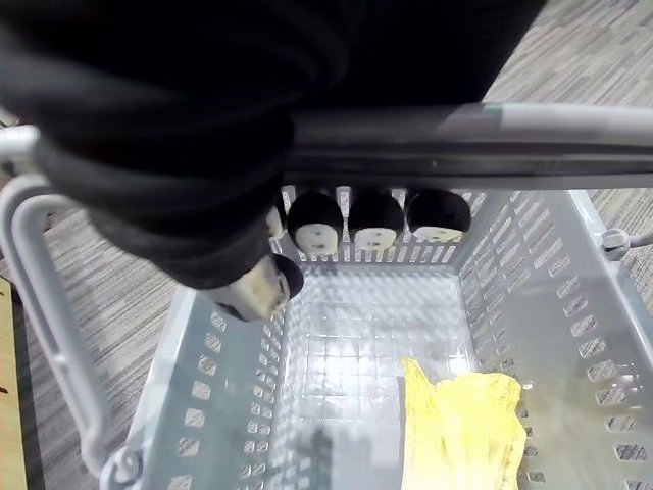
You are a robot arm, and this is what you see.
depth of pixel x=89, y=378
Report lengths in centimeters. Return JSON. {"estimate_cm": 9.7}
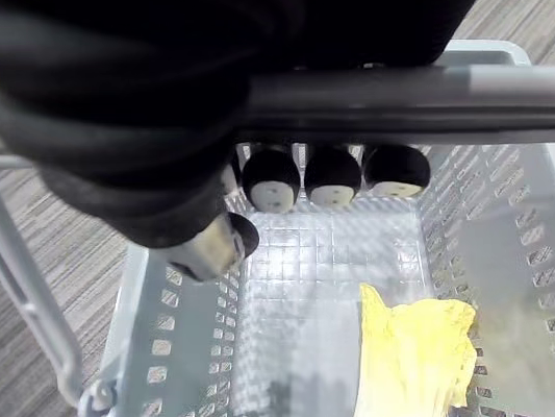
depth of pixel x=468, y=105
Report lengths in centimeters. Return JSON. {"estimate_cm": 7.4}
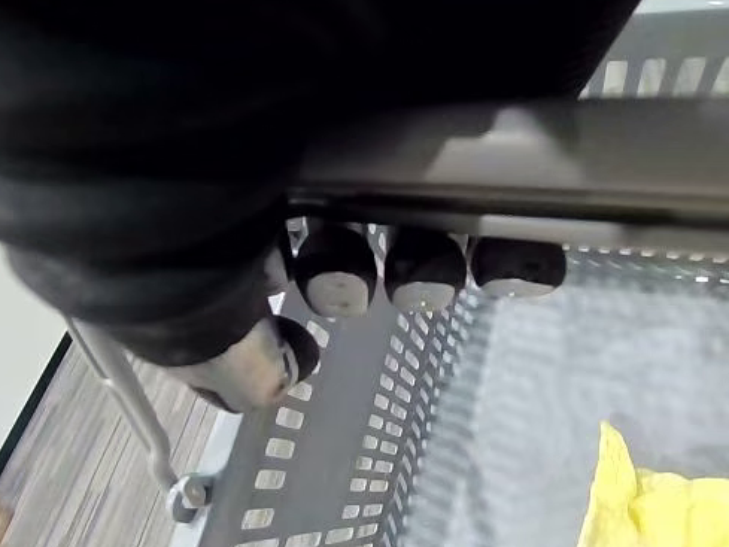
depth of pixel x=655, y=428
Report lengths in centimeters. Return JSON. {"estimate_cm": 29.2}
